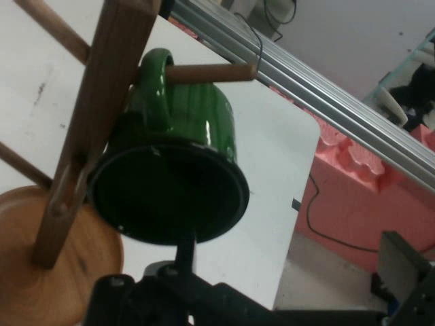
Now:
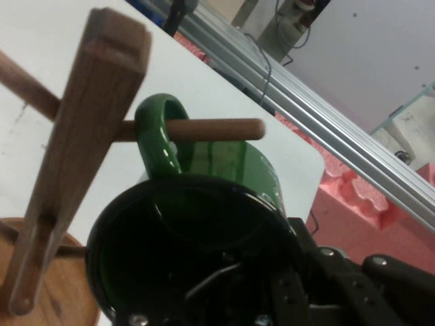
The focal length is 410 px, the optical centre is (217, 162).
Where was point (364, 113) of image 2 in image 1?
[355, 82]
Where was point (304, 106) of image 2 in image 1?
[297, 79]
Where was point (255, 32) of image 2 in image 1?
[244, 11]
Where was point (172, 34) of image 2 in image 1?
[167, 18]
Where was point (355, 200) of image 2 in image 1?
[352, 166]
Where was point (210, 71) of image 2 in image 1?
[205, 49]
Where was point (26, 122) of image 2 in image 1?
[43, 105]
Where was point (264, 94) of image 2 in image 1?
[257, 70]
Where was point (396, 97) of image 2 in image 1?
[384, 63]
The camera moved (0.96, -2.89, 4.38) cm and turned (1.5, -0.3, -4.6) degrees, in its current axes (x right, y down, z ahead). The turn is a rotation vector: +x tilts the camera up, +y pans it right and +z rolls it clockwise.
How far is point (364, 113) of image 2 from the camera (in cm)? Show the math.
Match in image 1: (355, 82)
Lens distortion: small
Without the rotation = (355, 82) rotated by (-1.5, 0.3, 4.6) degrees = (362, 104)
Shift in y = 104 - 113 = -9 px, too small to triangulate
Depth by eye ≈ 104.3 cm
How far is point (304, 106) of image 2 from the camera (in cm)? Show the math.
Match in image 1: (297, 79)
Lens distortion: small
Without the rotation = (297, 79) rotated by (-1.5, 0.3, 4.6) degrees = (305, 97)
Shift in y = 97 - 106 = -9 px, too small to triangulate
Depth by eye ≈ 86.6 cm
